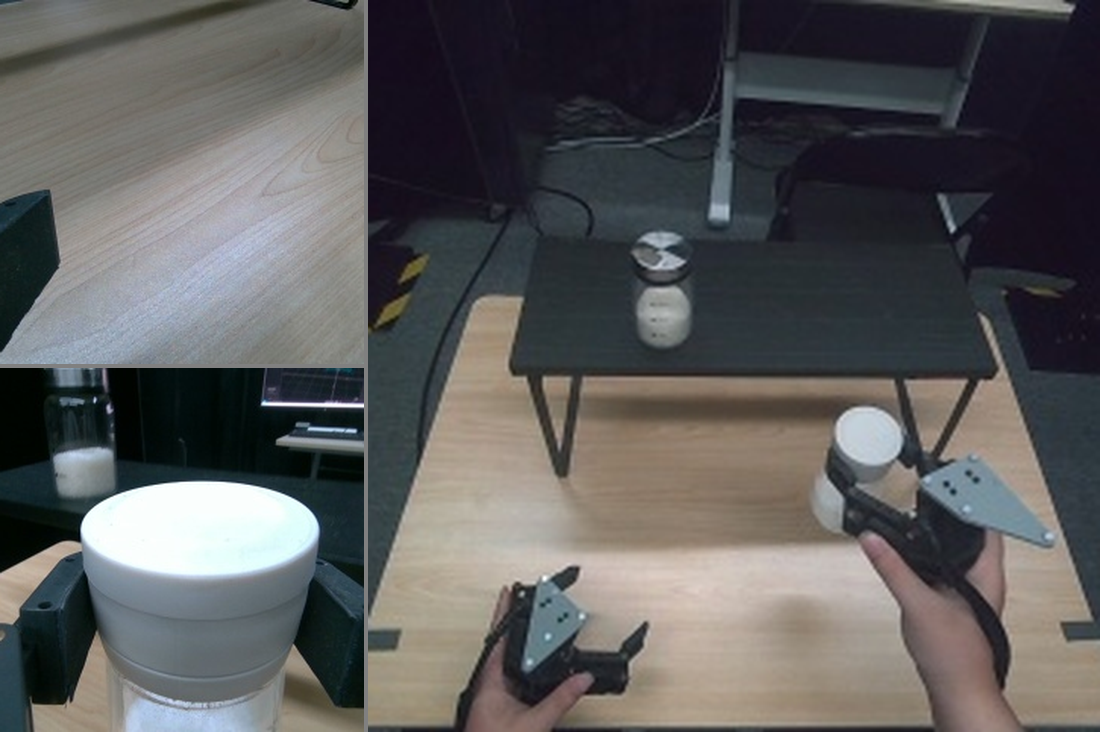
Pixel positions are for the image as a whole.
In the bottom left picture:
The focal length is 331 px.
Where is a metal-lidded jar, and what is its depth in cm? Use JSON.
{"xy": [81, 437], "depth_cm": 26.0}
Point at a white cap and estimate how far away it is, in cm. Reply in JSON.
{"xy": [197, 565], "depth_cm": 6.4}
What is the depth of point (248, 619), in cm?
6.8
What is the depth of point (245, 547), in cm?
7.0
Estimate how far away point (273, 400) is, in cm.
179.4
